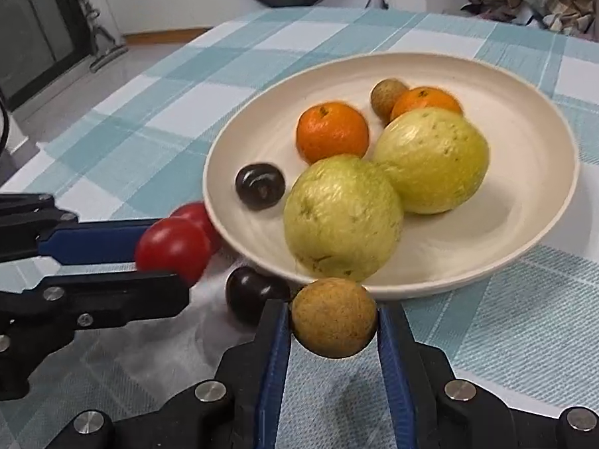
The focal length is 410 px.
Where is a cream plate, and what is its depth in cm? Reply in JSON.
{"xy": [531, 127], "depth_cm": 20.5}
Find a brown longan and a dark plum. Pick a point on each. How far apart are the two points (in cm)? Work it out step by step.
Brown longan: pixel (333, 318), depth ≈ 11.1 cm
Dark plum: pixel (259, 186), depth ≈ 20.2 cm
Offset in the image plane ≈ 5.7 cm
Depth offset = 20.2 − 11.1 = 9.1 cm
Total distance = √(offset in the image plane² + depth offset²) = √(5.7² + 9.1²) = 10.7 cm
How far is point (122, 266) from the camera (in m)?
0.197
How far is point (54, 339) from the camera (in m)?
0.096
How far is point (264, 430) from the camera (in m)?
0.070
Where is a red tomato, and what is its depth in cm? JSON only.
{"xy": [172, 250], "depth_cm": 14.2}
